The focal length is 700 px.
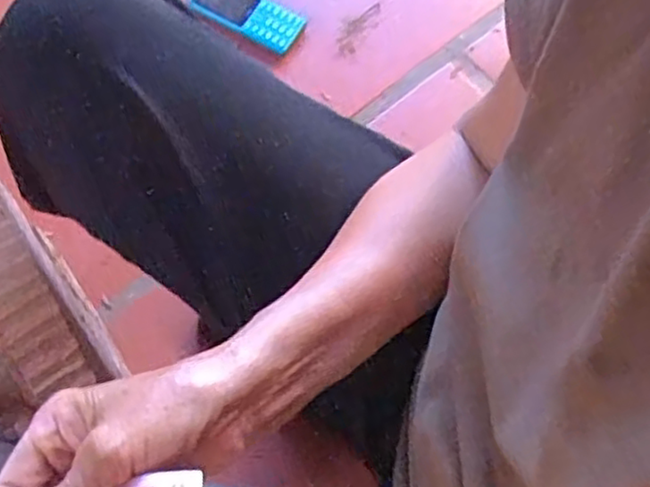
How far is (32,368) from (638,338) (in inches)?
14.42

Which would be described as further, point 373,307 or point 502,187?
point 373,307

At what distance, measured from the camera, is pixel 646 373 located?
0.210 m

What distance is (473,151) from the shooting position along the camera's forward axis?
42.0 centimetres

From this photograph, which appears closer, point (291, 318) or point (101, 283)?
point (291, 318)

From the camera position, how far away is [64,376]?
43.3cm

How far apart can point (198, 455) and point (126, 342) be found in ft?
1.446

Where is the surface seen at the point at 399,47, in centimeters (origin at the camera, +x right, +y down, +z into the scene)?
(8.3, -22.0, 84.5)

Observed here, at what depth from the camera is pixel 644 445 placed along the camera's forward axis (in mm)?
204

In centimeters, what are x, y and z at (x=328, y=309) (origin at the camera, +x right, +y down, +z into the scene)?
(0.1, 3.5, 35.7)

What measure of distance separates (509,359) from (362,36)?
61.5 centimetres

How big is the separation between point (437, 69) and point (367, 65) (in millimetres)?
78

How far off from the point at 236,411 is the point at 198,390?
0.073ft

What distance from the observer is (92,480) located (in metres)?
0.279

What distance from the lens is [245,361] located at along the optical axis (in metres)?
0.321

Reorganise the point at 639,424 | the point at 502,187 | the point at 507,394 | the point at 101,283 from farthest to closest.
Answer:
the point at 101,283, the point at 502,187, the point at 507,394, the point at 639,424

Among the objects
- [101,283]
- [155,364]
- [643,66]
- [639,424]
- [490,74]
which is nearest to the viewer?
[639,424]

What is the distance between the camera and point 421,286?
38.4cm

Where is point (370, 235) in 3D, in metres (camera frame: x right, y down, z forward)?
(0.025, -0.003, 0.397)

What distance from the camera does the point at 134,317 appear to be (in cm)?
70.8

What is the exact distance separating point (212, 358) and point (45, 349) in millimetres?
179

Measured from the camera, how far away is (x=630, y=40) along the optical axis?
9.73 inches
